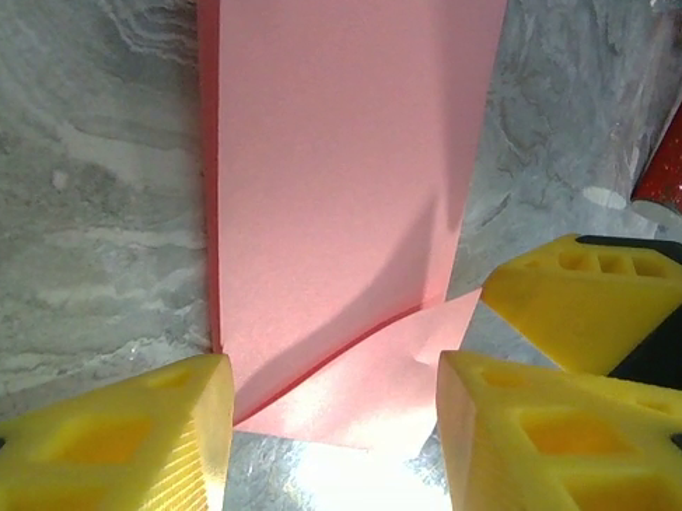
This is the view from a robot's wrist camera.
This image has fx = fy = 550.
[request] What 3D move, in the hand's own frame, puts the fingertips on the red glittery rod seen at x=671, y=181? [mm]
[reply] right: 258; down: 110; forward: 305
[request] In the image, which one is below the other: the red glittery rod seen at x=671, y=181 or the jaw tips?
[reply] the jaw tips
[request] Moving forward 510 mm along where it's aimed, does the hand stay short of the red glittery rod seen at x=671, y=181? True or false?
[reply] false
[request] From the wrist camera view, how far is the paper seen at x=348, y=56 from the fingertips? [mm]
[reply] 64
